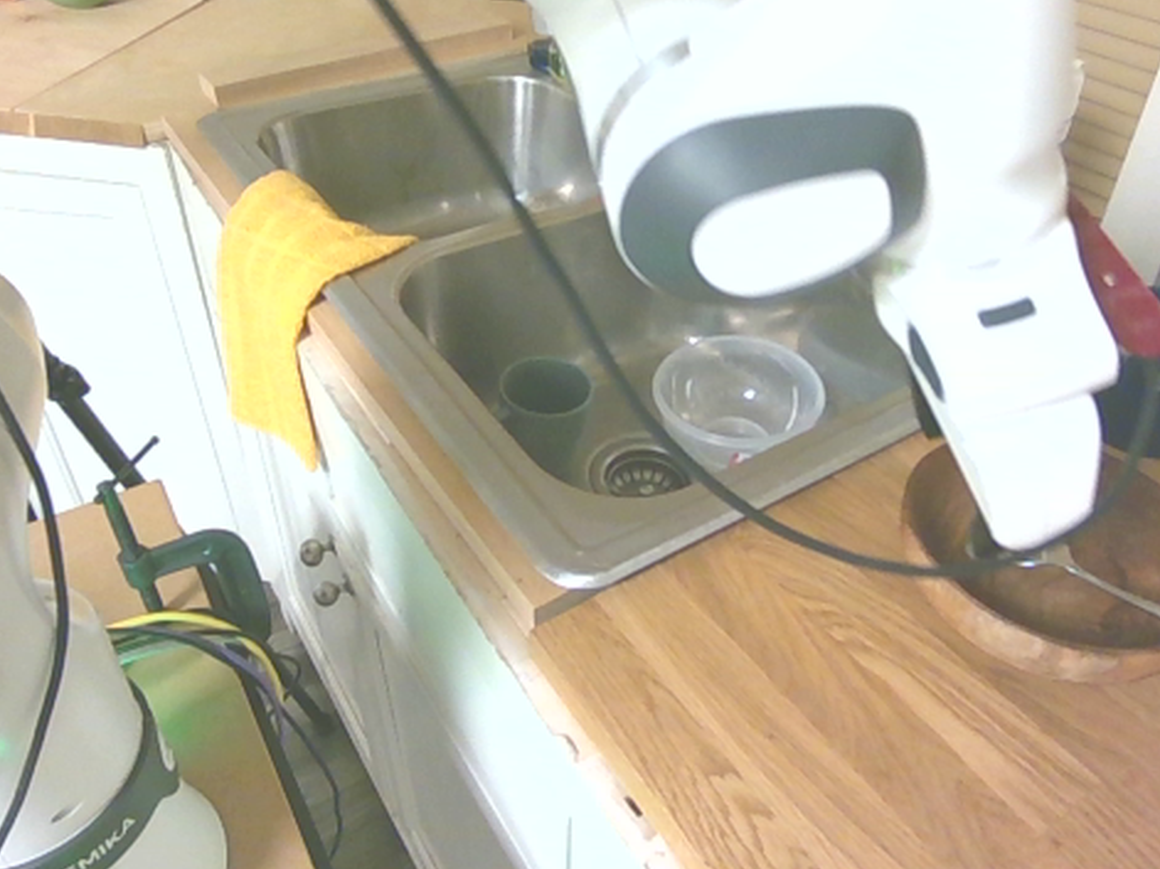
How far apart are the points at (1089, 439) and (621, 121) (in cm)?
21.6
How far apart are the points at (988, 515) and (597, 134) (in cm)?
22.2
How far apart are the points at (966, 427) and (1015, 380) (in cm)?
2.9
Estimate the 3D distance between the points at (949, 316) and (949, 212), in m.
0.041
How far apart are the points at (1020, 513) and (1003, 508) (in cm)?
0.9
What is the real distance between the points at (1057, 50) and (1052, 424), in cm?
13.9
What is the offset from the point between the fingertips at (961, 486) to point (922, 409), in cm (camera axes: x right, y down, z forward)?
-1.7, -4.2, 1.3
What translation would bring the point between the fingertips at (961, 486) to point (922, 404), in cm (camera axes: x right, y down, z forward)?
-1.9, -4.5, 0.9
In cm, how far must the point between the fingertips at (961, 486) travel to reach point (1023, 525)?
15.1
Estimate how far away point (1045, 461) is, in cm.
37.5
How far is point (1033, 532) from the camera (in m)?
0.401
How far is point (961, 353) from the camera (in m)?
0.366
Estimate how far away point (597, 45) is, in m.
0.389
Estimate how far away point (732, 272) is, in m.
0.344
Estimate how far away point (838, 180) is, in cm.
31.9
